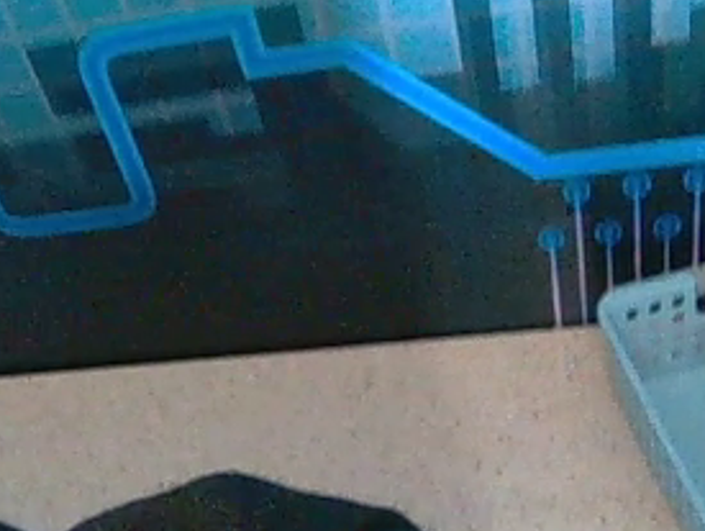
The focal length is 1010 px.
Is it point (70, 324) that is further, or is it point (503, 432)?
point (70, 324)

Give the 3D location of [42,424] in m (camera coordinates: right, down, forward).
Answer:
(-0.242, 0.124, 0.768)

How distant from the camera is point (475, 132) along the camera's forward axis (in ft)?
2.073

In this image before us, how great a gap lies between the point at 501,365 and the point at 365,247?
0.130 m

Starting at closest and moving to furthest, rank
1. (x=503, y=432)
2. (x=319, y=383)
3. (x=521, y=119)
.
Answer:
(x=521, y=119) → (x=503, y=432) → (x=319, y=383)

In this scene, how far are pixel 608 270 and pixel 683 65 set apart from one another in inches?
6.50

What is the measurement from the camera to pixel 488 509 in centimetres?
65.0

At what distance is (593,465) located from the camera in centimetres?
66.0

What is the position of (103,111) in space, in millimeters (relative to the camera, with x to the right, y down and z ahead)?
(-161, -99, 632)

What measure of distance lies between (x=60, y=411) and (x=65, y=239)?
0.149m

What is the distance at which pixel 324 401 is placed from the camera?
73.6 centimetres

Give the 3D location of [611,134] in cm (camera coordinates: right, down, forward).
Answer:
(15.6, -8.0, 62.8)

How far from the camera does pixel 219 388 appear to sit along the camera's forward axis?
29.99 inches

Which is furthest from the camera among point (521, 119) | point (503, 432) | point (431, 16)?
point (503, 432)

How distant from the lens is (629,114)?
0.618 m

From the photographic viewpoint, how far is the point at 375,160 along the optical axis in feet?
2.131

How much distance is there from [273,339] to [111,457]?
14.9 centimetres

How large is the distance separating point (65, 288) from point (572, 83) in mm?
394

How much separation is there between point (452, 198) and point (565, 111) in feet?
0.310

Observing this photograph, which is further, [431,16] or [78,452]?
[78,452]

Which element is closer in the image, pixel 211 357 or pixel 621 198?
pixel 621 198

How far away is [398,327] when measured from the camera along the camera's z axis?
75.5 centimetres

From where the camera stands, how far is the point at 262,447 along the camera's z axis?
2.346ft
